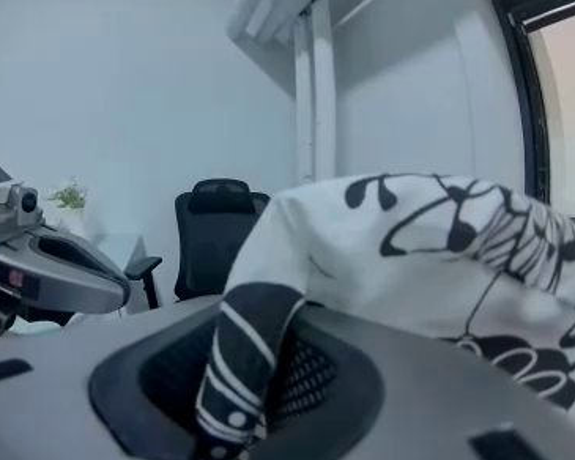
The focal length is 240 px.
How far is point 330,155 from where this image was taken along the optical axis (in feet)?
3.307

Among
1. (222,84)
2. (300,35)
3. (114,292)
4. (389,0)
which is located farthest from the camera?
(222,84)

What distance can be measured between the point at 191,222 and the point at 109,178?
0.530m

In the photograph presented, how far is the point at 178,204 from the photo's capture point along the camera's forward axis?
1.184 meters

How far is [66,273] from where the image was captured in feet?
0.402

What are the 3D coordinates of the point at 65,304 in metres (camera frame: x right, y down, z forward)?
(-0.149, 0.061, 0.122)

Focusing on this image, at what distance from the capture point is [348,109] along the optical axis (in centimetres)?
112.5

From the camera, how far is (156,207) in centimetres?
119.6

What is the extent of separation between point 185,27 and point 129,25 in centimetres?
34.9

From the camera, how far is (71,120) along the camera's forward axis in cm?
87.1

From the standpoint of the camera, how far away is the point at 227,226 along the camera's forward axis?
1.246 m

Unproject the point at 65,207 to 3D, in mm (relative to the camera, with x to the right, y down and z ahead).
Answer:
(-952, -57, 757)

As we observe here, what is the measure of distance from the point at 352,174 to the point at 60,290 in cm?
121.3

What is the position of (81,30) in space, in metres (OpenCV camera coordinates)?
(-1.177, -1.133, 0.742)

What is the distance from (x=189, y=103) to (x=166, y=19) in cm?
59.5

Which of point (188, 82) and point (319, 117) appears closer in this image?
point (319, 117)

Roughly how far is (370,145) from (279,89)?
777mm

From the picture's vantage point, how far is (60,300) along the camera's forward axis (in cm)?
11.9

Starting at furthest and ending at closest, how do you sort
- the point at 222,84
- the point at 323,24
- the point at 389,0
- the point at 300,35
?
the point at 222,84, the point at 300,35, the point at 323,24, the point at 389,0

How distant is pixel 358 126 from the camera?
109.0cm

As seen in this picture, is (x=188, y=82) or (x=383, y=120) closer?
(x=383, y=120)

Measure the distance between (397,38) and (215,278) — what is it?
1.403m

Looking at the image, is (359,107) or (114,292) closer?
(114,292)
